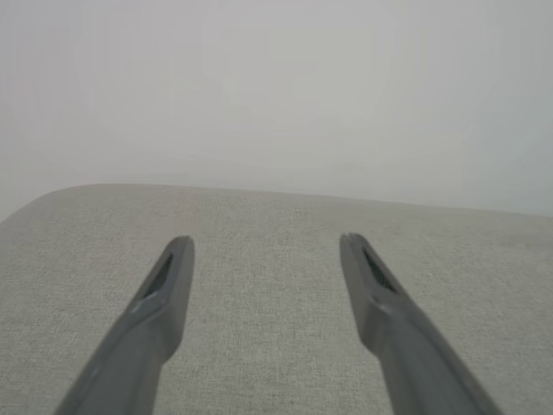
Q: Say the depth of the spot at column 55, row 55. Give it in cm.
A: 53.7 cm
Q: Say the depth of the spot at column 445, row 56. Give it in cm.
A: 56.2 cm
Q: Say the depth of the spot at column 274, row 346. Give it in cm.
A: 26.3 cm
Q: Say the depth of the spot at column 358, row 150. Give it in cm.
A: 63.6 cm
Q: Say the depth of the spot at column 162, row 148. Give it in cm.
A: 62.1 cm
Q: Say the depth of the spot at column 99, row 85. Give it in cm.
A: 56.4 cm
